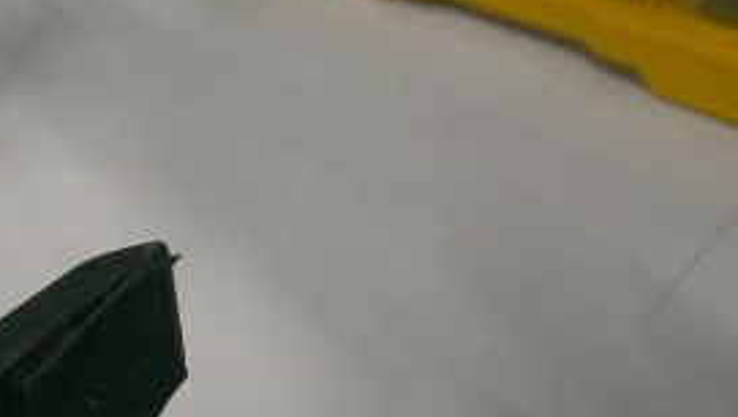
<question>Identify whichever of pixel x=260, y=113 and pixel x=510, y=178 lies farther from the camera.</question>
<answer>Pixel x=260, y=113.</answer>
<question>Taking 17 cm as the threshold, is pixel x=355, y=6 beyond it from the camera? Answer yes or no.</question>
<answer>Yes.</answer>
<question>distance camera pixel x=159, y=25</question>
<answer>Approximately 32.3 cm.</answer>
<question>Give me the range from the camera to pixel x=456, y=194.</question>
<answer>Approximately 19.4 cm.</answer>
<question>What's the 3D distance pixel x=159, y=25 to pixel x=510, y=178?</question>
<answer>Approximately 21.9 cm.</answer>
